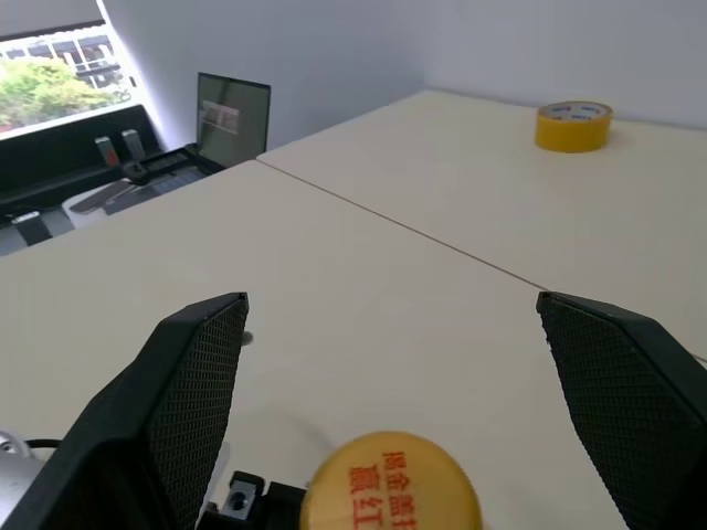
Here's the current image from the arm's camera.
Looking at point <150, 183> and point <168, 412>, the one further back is point <150, 183>.
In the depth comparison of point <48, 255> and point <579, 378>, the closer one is point <579, 378>.
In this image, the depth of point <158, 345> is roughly 7.1cm.
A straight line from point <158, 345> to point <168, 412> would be 1.3cm long.
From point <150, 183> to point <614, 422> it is 108.1cm.
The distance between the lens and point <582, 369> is 8.5cm.
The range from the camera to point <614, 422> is 7.4cm.
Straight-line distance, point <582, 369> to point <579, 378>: 0.2cm.
